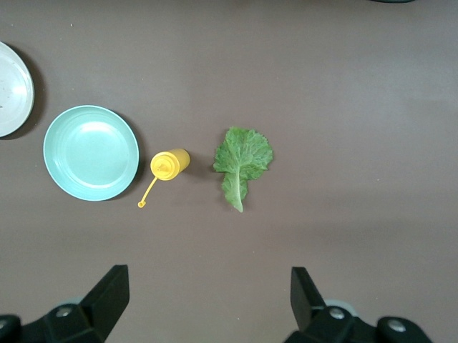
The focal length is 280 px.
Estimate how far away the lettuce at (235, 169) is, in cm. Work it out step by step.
True size ≈ 14.0 cm
Edges: (223, 190), (257, 132)
Size in the image = √((257 - 223)² + (190 - 132)²) = 67 px
Distance from the camera = focal length × true size / size in the image = 280 × 14.0 / 67 = 58.5 cm
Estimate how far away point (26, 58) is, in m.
0.565
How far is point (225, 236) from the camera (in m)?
0.619
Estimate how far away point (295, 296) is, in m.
0.137
